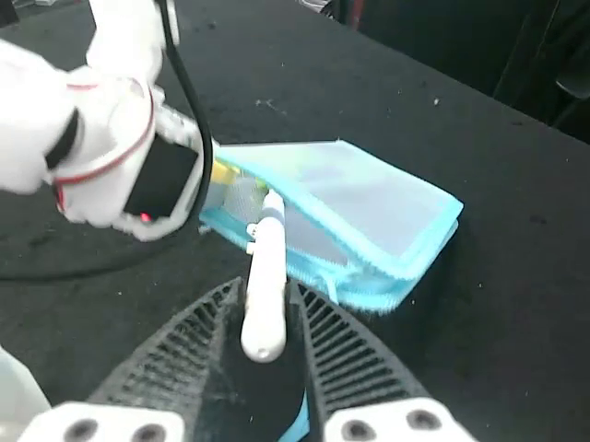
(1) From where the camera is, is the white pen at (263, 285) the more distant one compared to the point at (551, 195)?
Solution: No
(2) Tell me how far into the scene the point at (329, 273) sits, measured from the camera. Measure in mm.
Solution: 183 millimetres
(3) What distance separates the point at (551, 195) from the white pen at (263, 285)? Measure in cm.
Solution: 32.0 centimetres
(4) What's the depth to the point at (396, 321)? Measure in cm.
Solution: 28.4 centimetres
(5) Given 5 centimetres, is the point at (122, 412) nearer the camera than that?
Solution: No
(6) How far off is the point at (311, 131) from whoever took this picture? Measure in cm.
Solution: 39.0 centimetres
